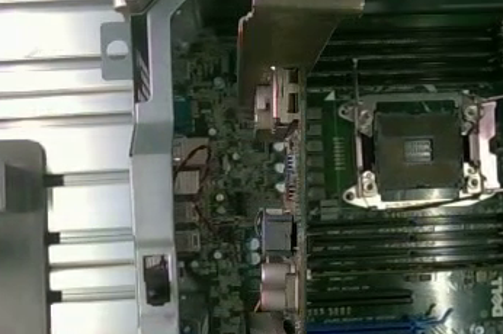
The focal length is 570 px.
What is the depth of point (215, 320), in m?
0.375
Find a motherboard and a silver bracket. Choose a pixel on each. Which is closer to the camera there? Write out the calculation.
Motherboard: at (441, 177), depth ≈ 37.6 cm
Silver bracket: at (114, 32), depth ≈ 24.0 cm
Compare the depths: 24.0 < 37.6
Closer to the camera: silver bracket
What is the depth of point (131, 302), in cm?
39.4
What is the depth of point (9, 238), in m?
0.387
